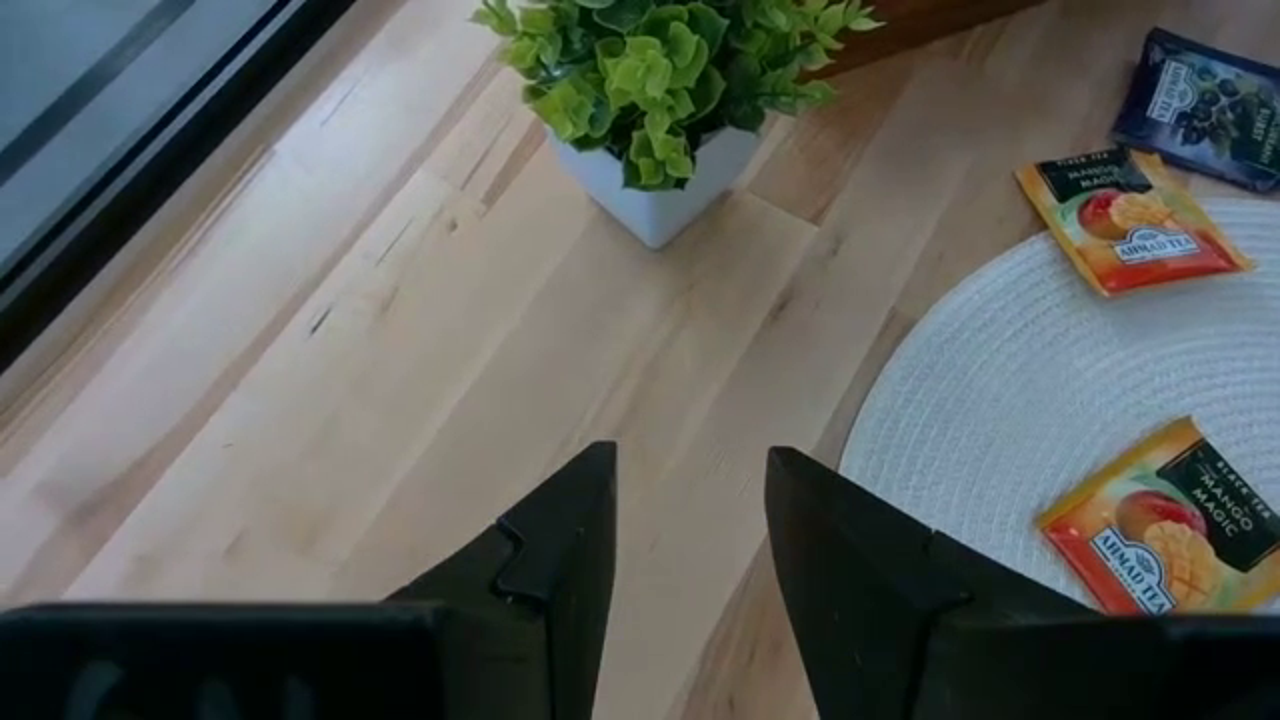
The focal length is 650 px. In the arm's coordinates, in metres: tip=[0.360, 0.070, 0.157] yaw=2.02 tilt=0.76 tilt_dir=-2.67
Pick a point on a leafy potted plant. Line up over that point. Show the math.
Leafy potted plant: at (659, 79)
Going straight down, the gripper lands at: (681, 574)
Error right in the image ≈ -0.007 m
Error up in the image ≈ 0.111 m
Image right, in the arm's axes = (cos(yaw), sin(yaw)) = (cos(2.02), sin(2.02)) = (-0.434, 0.901)
Image up, in the arm's axes = (-sin(yaw), cos(yaw)) = (-0.901, -0.434)
Move = error right · image right + error up · image up = -0.007 · (-0.434, 0.901) + 0.111 · (-0.901, -0.434) = (-0.097, -0.054) m
Target = tip + move = (0.360, 0.070) + (-0.097, -0.054) = (0.263, 0.016) m
Distance to move = √((-0.097)² + (-0.054)²) = 0.111 m
Already lined up (within 0.02 m)? 0.111 ≥ 0.02, so no
